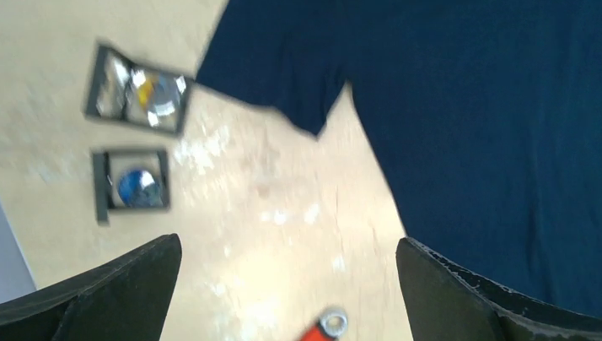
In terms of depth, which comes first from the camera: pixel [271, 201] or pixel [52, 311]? pixel [52, 311]
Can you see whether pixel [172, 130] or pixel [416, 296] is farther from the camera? pixel [172, 130]
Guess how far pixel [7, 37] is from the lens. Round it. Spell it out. thirty-nine centimetres
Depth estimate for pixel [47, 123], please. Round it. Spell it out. forty centimetres
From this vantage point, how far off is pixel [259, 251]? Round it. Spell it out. forty-three centimetres
